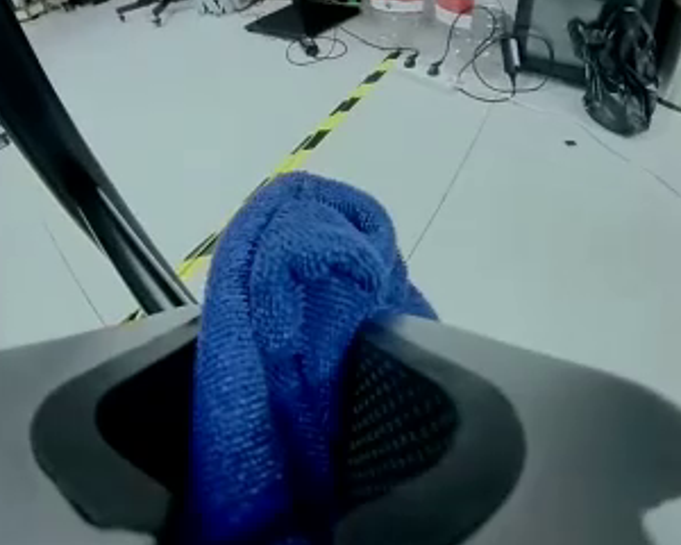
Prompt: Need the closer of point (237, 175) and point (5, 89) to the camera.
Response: Point (5, 89).

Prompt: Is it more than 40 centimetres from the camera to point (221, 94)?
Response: yes

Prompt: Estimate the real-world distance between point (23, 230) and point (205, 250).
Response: Somewhere around 50.5 centimetres.

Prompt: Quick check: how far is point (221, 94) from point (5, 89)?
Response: Approximately 87.8 centimetres.

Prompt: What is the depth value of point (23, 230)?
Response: About 62.9 centimetres.

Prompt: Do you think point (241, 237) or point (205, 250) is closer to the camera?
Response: The nearer one is point (241, 237).

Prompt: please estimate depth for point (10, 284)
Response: Its depth is about 55.8 centimetres.

